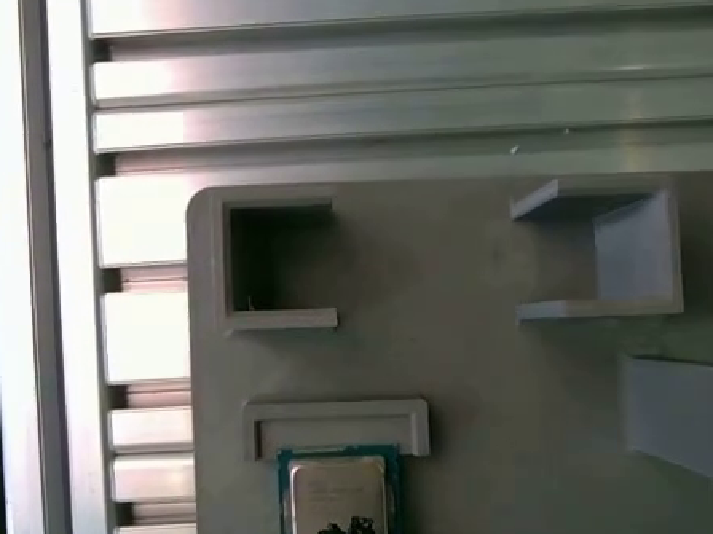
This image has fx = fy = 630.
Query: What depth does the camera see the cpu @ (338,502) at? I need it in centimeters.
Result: Close to 18.9cm.
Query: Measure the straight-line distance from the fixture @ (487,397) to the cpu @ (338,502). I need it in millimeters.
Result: 60mm or so.
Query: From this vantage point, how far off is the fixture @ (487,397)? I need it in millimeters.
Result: The fixture @ (487,397) sits about 209mm away.
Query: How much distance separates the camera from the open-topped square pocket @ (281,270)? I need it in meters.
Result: 0.207m or so.
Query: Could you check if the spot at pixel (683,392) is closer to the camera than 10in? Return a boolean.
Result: True
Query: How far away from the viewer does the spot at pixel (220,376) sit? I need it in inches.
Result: That's 8.0in.
